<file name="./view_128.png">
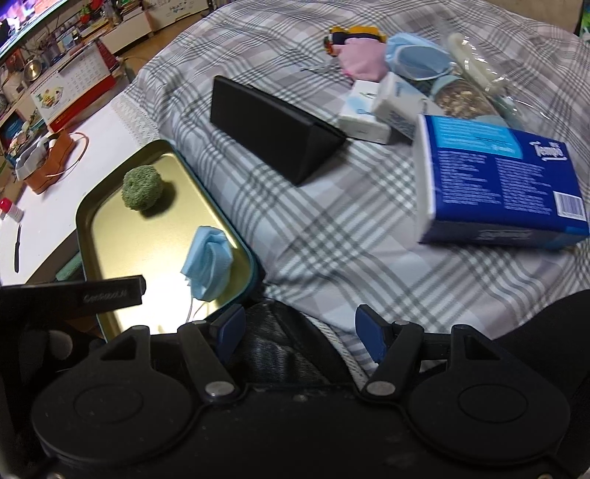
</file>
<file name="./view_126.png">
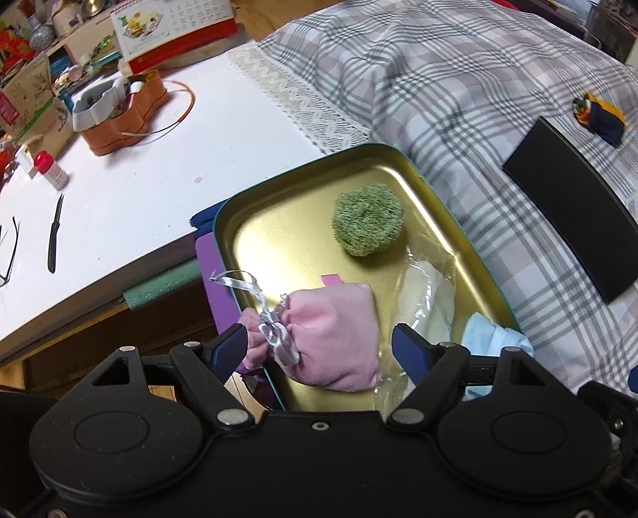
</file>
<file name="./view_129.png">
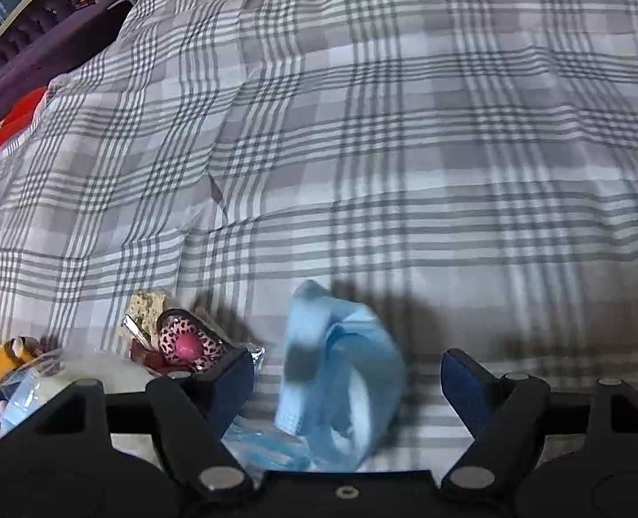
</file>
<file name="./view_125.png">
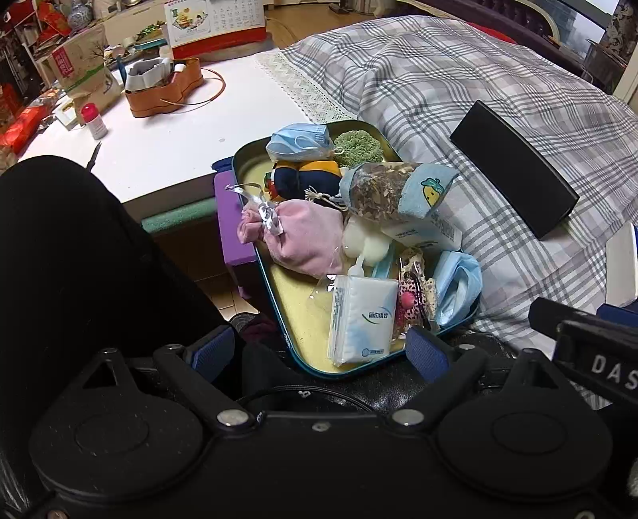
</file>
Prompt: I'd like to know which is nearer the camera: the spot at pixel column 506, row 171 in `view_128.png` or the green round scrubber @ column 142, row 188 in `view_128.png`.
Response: Out of the spot at pixel column 506, row 171 in `view_128.png` and the green round scrubber @ column 142, row 188 in `view_128.png`, closest to the camera is the spot at pixel column 506, row 171 in `view_128.png`.

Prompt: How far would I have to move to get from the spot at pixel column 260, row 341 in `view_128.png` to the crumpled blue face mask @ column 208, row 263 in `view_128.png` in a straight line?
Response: Between the spot at pixel column 260, row 341 in `view_128.png` and the crumpled blue face mask @ column 208, row 263 in `view_128.png`, the distance is 3.7in.

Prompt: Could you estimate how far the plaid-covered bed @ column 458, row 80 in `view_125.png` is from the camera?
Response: The estimated depth of the plaid-covered bed @ column 458, row 80 in `view_125.png` from the camera is 14.7in.

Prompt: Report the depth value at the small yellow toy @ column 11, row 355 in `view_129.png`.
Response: Along the camera's viewing axis, the small yellow toy @ column 11, row 355 in `view_129.png` is 10.8in out.

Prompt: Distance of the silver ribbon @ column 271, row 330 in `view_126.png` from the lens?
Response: Relative to the camera, the silver ribbon @ column 271, row 330 in `view_126.png` sits at a depth of 7.4in.

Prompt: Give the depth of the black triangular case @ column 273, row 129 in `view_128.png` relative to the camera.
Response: The distance between the lens and the black triangular case @ column 273, row 129 in `view_128.png` is 9.2in.

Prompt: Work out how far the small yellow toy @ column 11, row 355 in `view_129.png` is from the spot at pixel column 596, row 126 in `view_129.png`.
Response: The spot at pixel column 596, row 126 in `view_129.png` lies at a distance from the small yellow toy @ column 11, row 355 in `view_129.png` of about 18.8in.

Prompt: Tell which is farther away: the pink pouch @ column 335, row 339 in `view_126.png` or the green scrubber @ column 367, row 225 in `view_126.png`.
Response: When the pink pouch @ column 335, row 339 in `view_126.png` and the green scrubber @ column 367, row 225 in `view_126.png` are compared by camera distance, the farther is the green scrubber.

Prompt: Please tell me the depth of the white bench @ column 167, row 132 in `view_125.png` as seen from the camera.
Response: The distance between the camera and the white bench @ column 167, row 132 in `view_125.png` comes out to 17.4in.

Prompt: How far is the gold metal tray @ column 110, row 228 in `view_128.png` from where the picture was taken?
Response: The camera sees the gold metal tray @ column 110, row 228 in `view_128.png` at a depth of 13.3in.

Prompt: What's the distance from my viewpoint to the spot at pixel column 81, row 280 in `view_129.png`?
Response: The spot at pixel column 81, row 280 in `view_129.png` lies at roughly 13.3in from the camera.

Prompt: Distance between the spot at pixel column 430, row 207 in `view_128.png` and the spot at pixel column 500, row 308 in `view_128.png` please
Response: Measured in 3D, the distance from the spot at pixel column 430, row 207 in `view_128.png` to the spot at pixel column 500, row 308 in `view_128.png` is 4.0in.

